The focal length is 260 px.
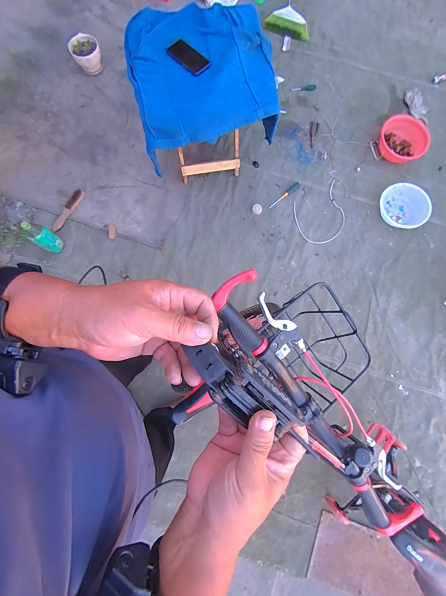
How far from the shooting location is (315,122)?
1.376 meters

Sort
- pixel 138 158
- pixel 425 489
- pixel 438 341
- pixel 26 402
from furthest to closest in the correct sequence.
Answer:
pixel 138 158
pixel 438 341
pixel 425 489
pixel 26 402

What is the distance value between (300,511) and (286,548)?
0.453 ft

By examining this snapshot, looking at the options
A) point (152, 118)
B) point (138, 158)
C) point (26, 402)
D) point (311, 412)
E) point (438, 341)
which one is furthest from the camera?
point (138, 158)

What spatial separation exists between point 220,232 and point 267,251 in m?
0.258

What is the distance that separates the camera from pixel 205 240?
1.333 metres

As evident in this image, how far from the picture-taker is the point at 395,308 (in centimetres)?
125.6

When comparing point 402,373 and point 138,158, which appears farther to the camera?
point 138,158

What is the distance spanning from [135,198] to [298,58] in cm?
115.3

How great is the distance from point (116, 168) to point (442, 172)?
1706 mm

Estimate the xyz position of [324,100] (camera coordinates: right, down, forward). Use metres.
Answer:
(0.536, -1.044, 1.378)

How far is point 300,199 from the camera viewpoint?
1.344 metres

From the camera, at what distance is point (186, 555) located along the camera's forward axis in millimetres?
221

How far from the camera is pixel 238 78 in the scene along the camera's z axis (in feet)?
2.853

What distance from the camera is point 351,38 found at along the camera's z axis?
1.395 metres

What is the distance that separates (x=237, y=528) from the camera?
0.718 feet

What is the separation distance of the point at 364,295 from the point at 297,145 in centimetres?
85.4

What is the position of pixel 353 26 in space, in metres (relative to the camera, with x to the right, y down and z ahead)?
(0.707, -1.466, 1.405)

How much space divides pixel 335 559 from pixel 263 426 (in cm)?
132.8

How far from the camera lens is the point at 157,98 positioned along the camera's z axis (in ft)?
2.895

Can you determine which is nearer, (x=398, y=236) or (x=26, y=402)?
(x=26, y=402)

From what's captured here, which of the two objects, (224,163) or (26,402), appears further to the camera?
(224,163)

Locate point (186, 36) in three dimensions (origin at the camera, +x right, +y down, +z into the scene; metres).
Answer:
(-0.129, -0.914, 0.910)
